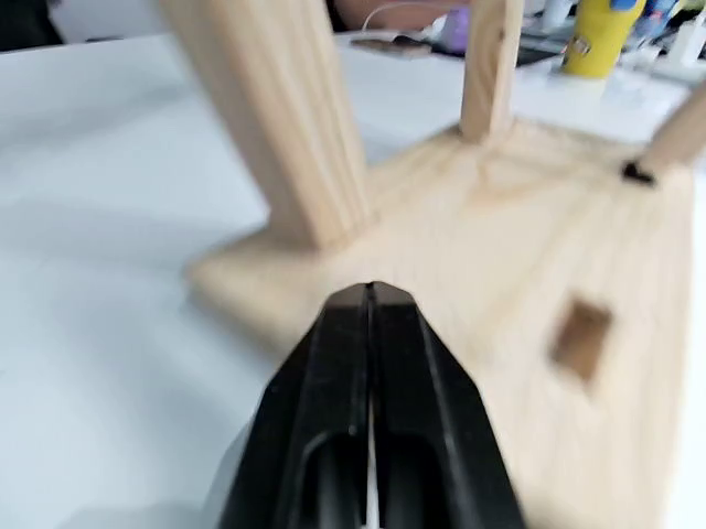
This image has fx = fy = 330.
<question>What distance separates the spot at (598, 293) from the camera?</question>
<answer>122 mm</answer>
<question>How far away from the viewer does the spot at (341, 311) sit?</question>
<answer>77 mm</answer>
<question>Distance from the spot at (543, 295) to the spot at (587, 258)?</question>
<answer>35 mm</answer>
<question>Depth-wise, which is further back, the spot at (587, 258) or the spot at (491, 308)?</question>
<answer>the spot at (587, 258)</answer>
<question>Check whether the distance from the camera to the spot at (490, 333) is below 200 mm. Reply YES or NO.</question>
<answer>YES</answer>
